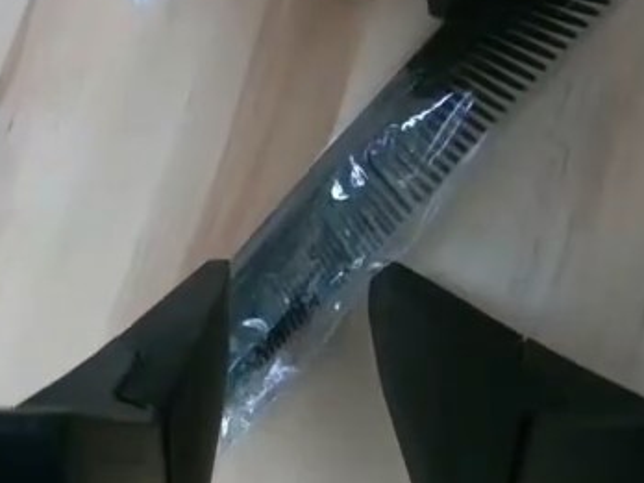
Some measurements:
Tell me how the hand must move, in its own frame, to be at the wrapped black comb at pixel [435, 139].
0.022 meters right, 0.023 meters up, 0.006 meters forward
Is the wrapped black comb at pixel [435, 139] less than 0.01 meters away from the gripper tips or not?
No
